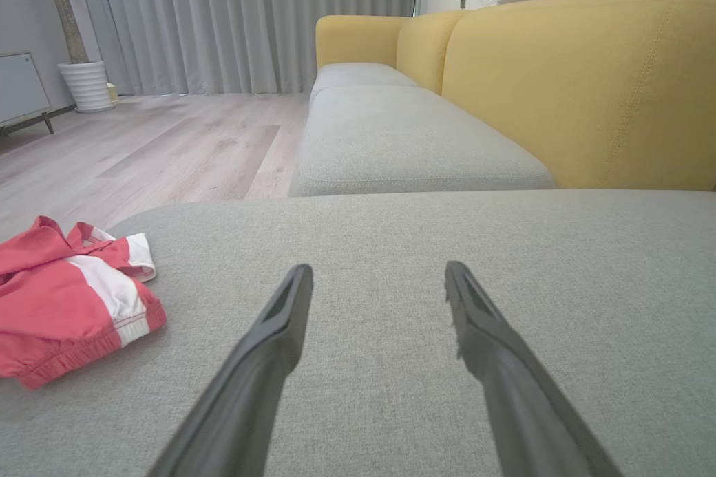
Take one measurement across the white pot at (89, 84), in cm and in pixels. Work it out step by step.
Actual size: about 28.2 cm
Edge pixels: (70, 89), (107, 81)
Apparent size = sqrt((107 - 70)^2 + (89 - 81)^2) = 38 px
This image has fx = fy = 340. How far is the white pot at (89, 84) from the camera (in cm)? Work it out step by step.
Depth = focal length * actual size / apparent size = 340 * 28.2 / 38 = 252.3 cm
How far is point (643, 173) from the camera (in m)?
0.644
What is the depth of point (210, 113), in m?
2.623
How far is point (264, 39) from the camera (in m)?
3.252
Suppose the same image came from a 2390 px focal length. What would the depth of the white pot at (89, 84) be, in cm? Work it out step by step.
Depth = focal length * actual size / apparent size = 2390 * 28.2 / 38 = 1773.6 cm
